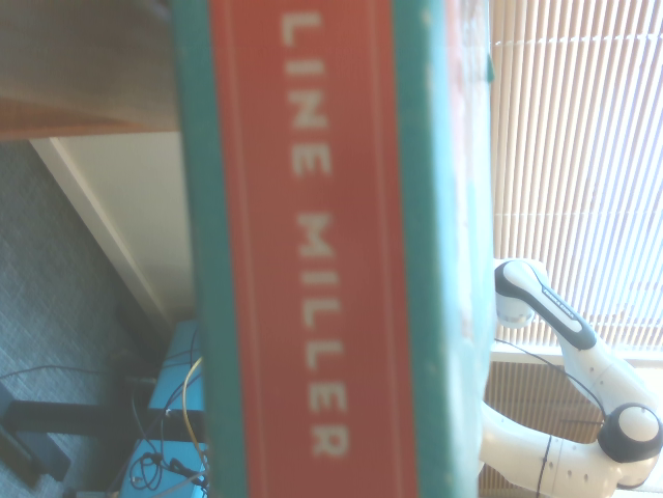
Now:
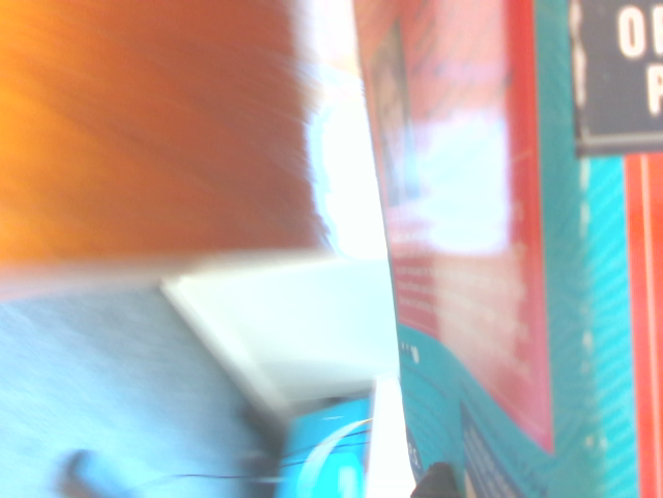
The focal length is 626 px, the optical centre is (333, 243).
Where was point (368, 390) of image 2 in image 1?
hidden
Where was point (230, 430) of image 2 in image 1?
[108, 327]
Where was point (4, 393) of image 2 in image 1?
out of view
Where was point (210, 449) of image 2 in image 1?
[85, 344]
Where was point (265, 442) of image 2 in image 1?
[143, 343]
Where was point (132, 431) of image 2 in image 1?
[2, 316]
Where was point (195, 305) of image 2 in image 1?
[83, 196]
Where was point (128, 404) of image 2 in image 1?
[1, 288]
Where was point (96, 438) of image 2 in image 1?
out of view
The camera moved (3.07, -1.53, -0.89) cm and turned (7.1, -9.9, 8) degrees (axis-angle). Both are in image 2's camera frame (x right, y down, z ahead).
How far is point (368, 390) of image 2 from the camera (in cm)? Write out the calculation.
In image 1: hidden, so can't triangulate
Depth by eye: about 200.0 cm
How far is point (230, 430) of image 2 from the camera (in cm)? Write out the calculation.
In image 1: (108, 327)
Lens distortion: small
Corrected for the turn = (108, 327) rotated by (-7.1, 9.9, -8) degrees = (238, 425)
Disparity in x = 238 - 230 = 8 px, too small to triangulate
Depth by eye: about 194.8 cm
